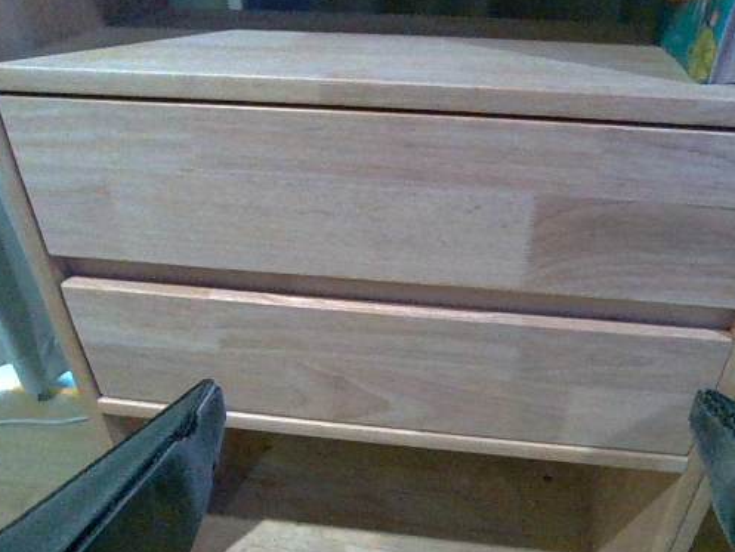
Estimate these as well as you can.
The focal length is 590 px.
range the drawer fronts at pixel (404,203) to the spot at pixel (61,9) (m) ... 0.338
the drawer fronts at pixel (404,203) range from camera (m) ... 0.417
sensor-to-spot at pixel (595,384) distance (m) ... 0.473
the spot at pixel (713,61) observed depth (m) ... 0.368
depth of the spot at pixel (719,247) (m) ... 0.394
